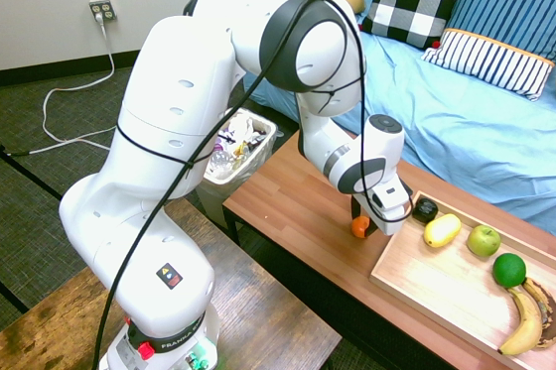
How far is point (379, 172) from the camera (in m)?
0.758
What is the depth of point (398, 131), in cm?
76.1
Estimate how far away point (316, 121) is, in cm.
76.2
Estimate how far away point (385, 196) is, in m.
0.825
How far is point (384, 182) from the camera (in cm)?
83.5
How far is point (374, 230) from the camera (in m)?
0.953
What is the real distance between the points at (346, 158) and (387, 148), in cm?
8.8
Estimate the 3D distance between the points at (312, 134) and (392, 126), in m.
0.157
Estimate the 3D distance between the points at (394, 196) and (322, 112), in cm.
31.8
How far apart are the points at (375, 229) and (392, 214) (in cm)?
13.0
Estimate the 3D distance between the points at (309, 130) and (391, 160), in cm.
17.8
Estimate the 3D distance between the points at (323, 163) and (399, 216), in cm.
21.6
